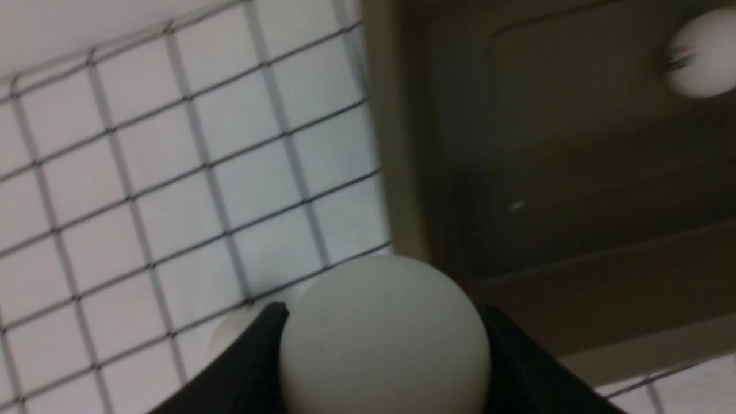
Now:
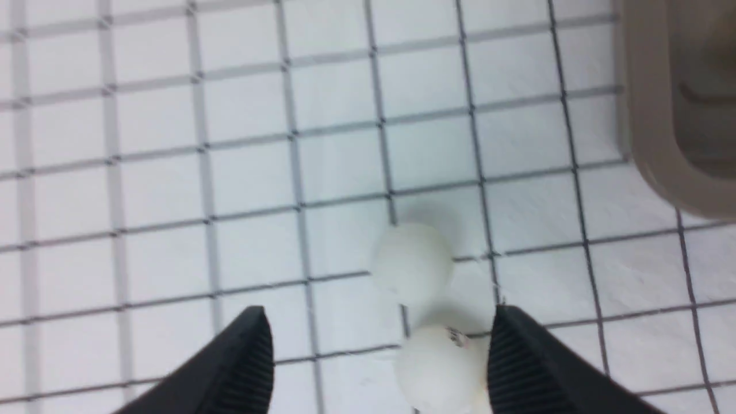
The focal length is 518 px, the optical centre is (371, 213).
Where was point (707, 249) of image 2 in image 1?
hidden
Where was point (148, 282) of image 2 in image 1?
out of view
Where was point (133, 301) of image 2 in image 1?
out of view
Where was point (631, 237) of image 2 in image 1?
hidden
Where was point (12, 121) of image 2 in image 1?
out of view
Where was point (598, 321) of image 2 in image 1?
out of view
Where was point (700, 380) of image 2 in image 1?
out of view
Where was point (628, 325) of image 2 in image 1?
out of view
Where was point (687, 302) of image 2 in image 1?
hidden
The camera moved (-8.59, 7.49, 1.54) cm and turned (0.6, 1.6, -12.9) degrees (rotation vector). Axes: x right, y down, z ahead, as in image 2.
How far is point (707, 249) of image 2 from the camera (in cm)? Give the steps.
In image 1: hidden, so can't triangulate
Estimated depth ≈ 26.8 cm
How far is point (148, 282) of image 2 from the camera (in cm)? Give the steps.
In image 1: out of view, so can't triangulate
Estimated depth ≈ 27.7 cm
